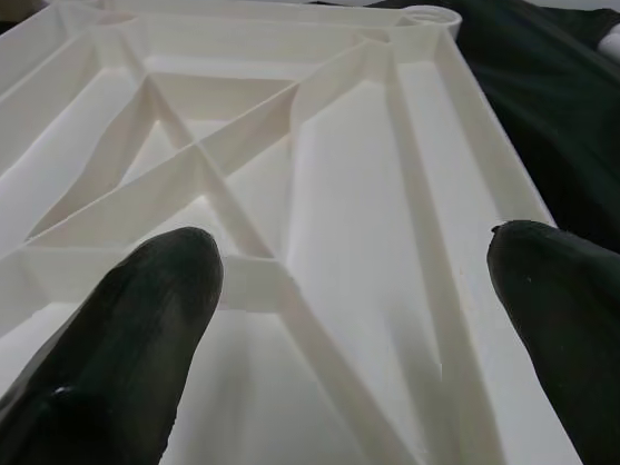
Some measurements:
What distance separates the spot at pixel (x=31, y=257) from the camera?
15.8 cm.
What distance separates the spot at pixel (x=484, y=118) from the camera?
22.3 cm.
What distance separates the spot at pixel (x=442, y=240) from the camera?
18.2 cm.
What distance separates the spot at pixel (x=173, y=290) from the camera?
7.6 cm.
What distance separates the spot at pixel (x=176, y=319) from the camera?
7.6 cm.
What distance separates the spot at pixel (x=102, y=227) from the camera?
17.5 cm.
